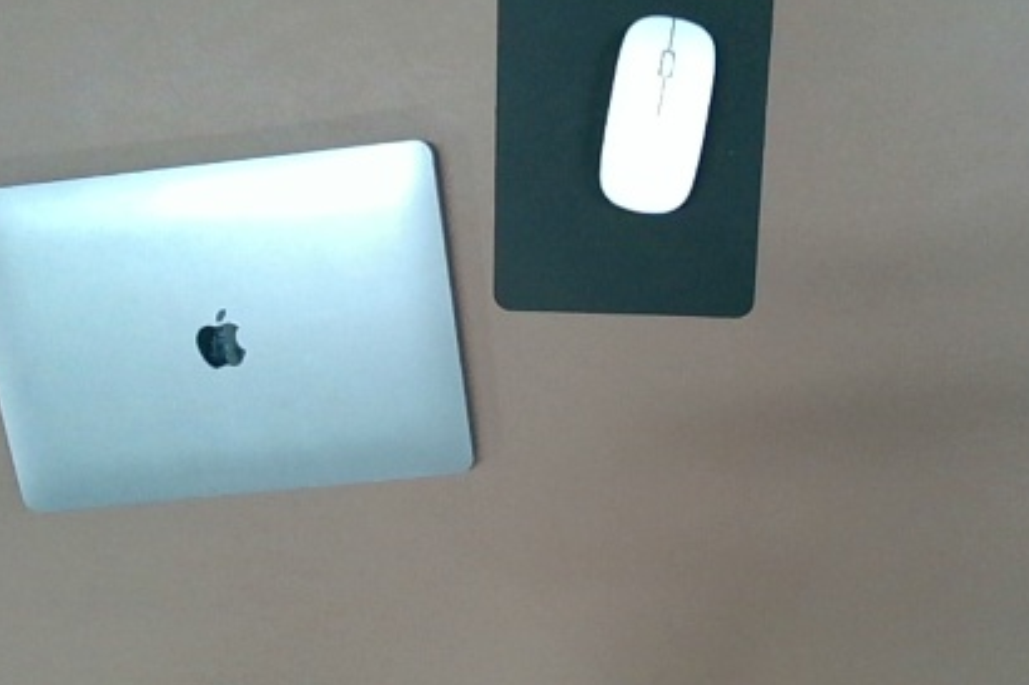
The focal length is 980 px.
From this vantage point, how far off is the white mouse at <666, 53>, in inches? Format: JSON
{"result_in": 22.3}
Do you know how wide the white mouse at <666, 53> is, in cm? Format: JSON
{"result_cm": 5.5}
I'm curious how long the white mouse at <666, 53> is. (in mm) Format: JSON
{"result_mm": 113}
